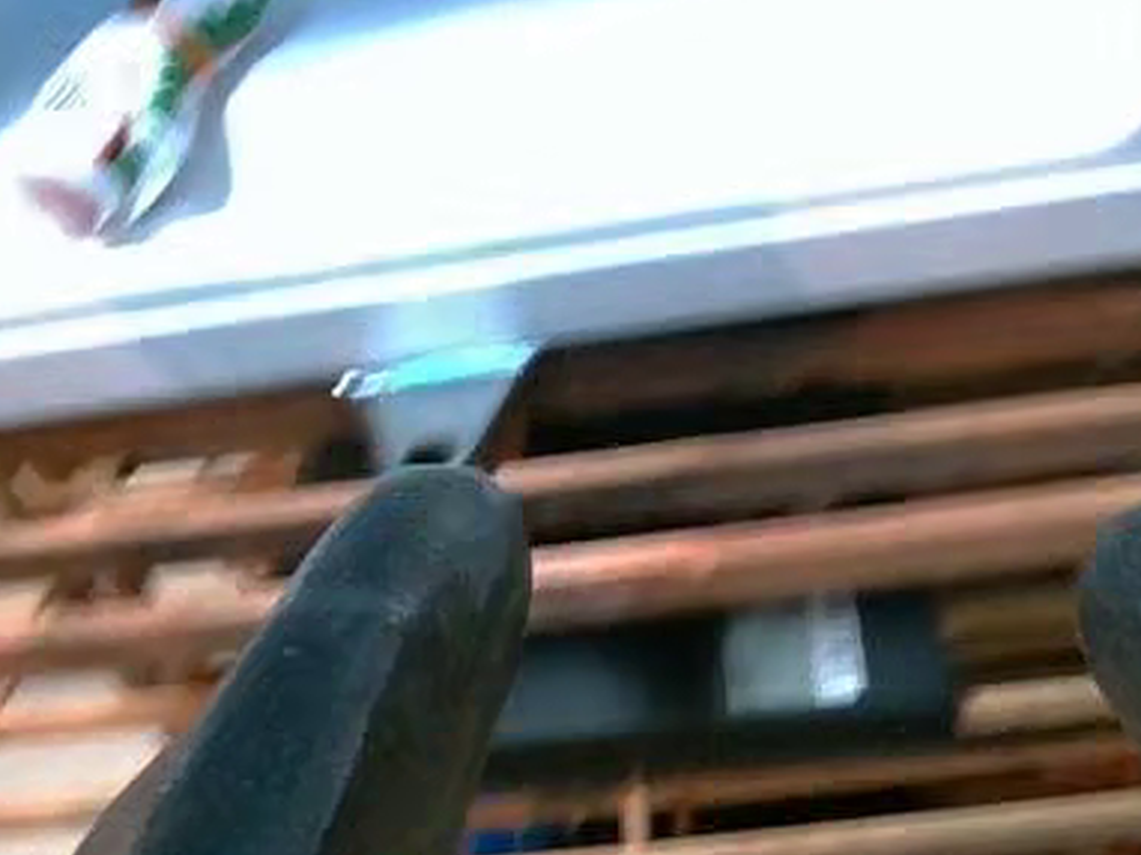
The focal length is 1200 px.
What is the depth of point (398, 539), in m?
0.08
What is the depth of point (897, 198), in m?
0.26
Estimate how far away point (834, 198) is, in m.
0.26
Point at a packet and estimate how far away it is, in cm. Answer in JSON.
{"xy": [138, 76], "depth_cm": 31.1}
